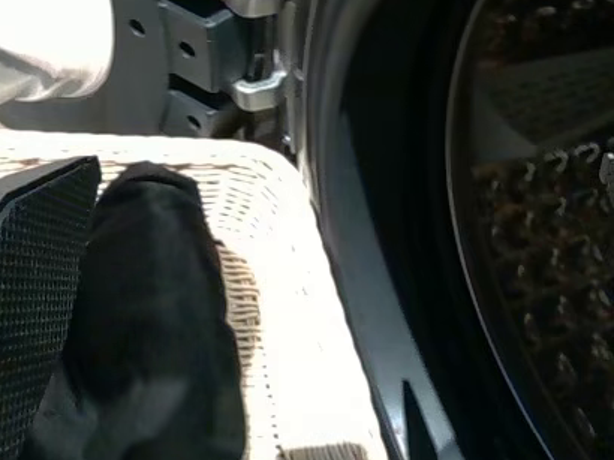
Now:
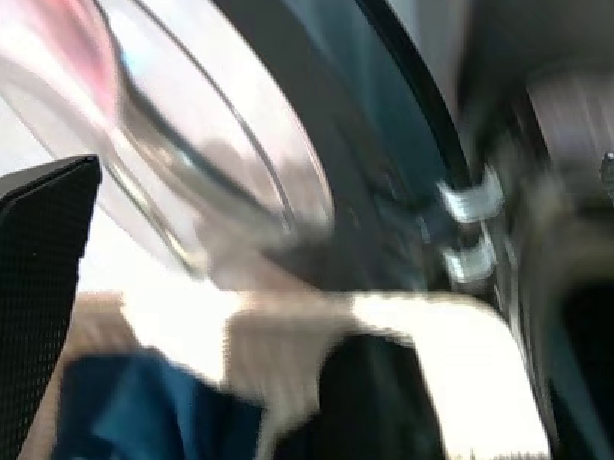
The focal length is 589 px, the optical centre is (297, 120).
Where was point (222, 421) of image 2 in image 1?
out of view
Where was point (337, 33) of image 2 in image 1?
out of view
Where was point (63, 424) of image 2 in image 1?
out of view
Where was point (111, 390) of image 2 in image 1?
out of view
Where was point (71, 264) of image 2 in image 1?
on the gripper
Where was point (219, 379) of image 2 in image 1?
out of view
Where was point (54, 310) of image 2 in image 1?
on the gripper
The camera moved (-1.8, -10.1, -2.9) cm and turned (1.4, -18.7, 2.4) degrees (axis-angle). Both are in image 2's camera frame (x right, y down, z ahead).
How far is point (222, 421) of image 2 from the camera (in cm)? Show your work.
Match in image 1: out of view, so can't triangulate
Depth by eye ≈ 37.1 cm
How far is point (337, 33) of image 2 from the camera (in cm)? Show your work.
Match in image 1: out of view, so can't triangulate
Depth by eye ≈ 25.7 cm
